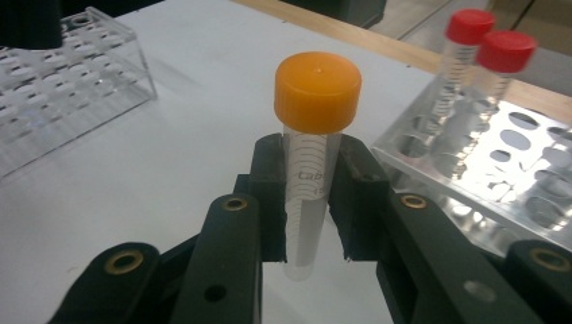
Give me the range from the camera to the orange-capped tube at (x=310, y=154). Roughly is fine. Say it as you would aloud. seven centimetres
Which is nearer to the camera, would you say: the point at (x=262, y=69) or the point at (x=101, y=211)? the point at (x=101, y=211)
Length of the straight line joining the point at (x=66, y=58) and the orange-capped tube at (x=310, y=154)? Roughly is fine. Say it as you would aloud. twenty-six centimetres
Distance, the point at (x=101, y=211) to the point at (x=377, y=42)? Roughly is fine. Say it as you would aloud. forty-three centimetres
